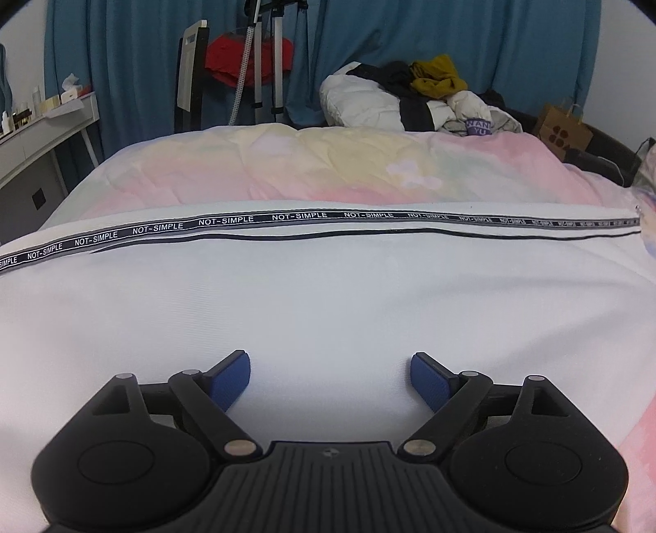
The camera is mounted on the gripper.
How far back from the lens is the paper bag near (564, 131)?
112.6 cm

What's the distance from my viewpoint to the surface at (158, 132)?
132.4 cm

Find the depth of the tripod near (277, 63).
100.1 cm

